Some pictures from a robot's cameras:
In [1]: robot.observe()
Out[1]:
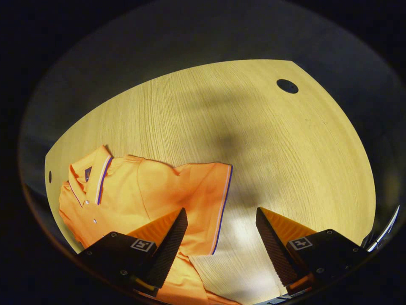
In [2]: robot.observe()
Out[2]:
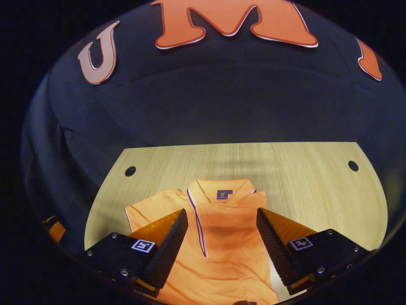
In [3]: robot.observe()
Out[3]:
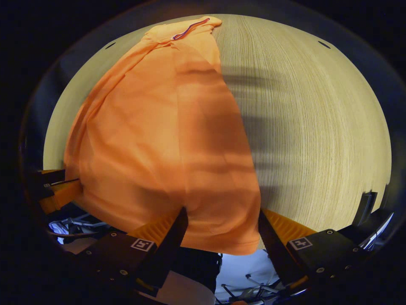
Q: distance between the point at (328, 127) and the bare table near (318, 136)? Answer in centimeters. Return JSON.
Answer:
{"estimate_cm": 2.5}
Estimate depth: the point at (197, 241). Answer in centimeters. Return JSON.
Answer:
{"estimate_cm": 12.0}
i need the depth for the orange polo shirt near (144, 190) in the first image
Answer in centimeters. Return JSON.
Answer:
{"estimate_cm": 17.7}
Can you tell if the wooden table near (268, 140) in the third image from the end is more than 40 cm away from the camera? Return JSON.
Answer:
{"estimate": false}
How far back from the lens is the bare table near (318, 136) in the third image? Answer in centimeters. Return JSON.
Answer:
{"estimate_cm": 11.3}
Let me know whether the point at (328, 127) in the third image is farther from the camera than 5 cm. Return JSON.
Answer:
{"estimate": true}
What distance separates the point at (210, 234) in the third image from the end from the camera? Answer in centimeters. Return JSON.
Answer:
{"estimate_cm": 14.7}
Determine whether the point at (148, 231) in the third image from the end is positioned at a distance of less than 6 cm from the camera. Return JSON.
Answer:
{"estimate": false}
